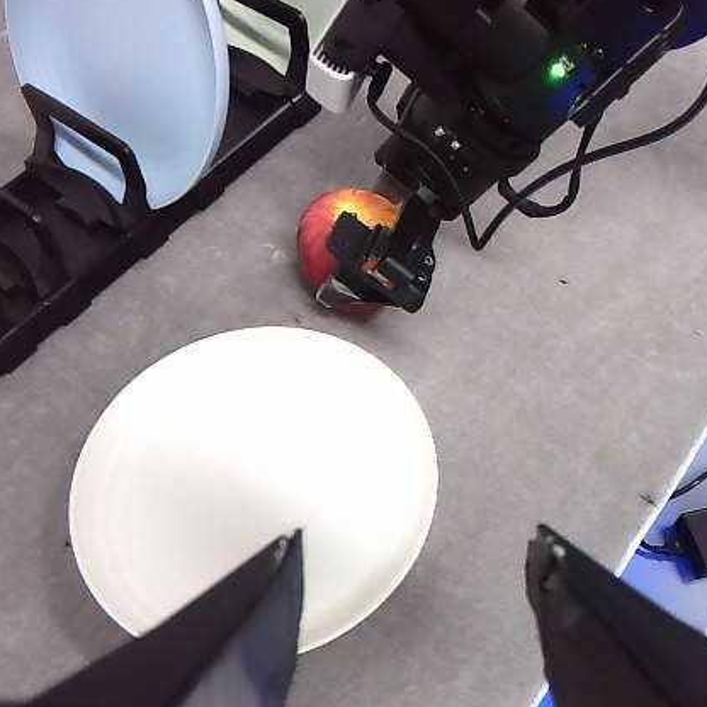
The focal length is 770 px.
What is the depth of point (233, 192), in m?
0.571
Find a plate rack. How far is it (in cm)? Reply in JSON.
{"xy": [16, 277], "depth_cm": 49.5}
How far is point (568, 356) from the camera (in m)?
0.499
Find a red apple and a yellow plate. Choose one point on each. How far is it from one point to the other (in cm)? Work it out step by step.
Red apple: pixel (316, 240), depth ≈ 47.0 cm
Yellow plate: pixel (254, 481), depth ≈ 44.8 cm
Gap in the image plane ≈ 14.9 cm
Depth gap = 47.0 − 44.8 = 2.2 cm
Distance = √(gap in the image plane² + depth gap²) = √(14.9² + 2.2²) = 15.1 cm
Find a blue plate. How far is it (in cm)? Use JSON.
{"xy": [118, 75], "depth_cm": 51.1}
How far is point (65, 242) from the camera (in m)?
0.517
